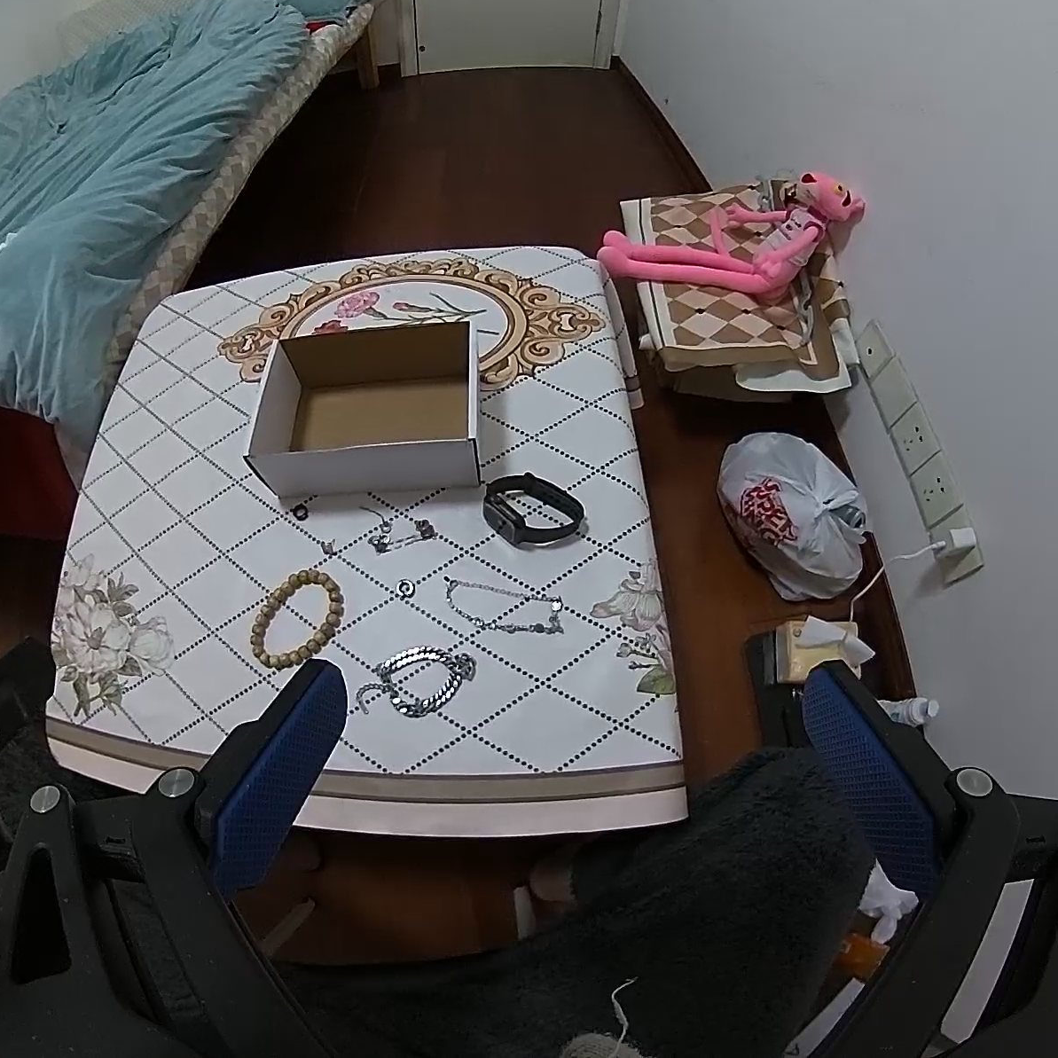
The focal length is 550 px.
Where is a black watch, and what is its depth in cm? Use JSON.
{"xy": [501, 515], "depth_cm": 39.5}
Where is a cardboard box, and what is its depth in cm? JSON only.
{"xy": [379, 407], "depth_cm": 46.0}
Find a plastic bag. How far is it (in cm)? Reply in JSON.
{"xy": [787, 503], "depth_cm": 75.3}
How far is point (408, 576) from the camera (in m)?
0.399
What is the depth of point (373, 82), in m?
1.681
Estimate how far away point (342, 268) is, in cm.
54.3
